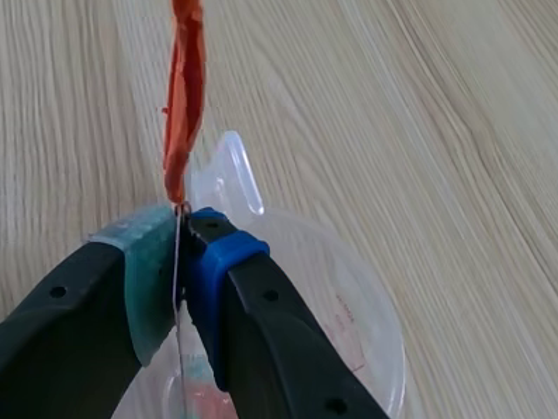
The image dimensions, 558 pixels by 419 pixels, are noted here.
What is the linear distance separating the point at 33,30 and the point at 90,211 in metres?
0.128

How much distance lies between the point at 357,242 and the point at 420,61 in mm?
135

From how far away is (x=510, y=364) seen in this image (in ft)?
0.854

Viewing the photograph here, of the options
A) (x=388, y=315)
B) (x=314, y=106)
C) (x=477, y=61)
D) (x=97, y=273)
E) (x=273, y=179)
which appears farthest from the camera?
(x=477, y=61)

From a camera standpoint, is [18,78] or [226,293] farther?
[18,78]

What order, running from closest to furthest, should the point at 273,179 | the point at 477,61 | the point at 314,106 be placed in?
the point at 273,179 → the point at 314,106 → the point at 477,61

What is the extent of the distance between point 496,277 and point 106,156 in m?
0.207

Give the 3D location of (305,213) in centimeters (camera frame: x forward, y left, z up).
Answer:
(28.3, -1.3, -0.2)

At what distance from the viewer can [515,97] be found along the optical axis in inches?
13.44

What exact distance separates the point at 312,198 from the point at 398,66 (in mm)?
111

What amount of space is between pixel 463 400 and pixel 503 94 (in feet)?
0.611

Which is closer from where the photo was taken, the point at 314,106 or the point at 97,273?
the point at 97,273

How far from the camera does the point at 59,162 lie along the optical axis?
0.901ft

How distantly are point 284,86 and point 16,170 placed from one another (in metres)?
0.154

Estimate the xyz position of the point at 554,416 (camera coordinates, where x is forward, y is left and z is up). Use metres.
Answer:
(0.252, -0.122, -0.092)

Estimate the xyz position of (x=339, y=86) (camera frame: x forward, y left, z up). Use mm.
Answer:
(326, -35, 72)

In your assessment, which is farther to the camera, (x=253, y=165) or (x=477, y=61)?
(x=477, y=61)

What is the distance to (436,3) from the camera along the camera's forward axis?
372 millimetres

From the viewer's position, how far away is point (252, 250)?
102 mm

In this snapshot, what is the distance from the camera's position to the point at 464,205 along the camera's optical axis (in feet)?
0.980

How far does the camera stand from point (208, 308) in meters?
0.103

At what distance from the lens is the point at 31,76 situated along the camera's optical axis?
29.7 cm

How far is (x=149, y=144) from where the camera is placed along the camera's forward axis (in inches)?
11.34
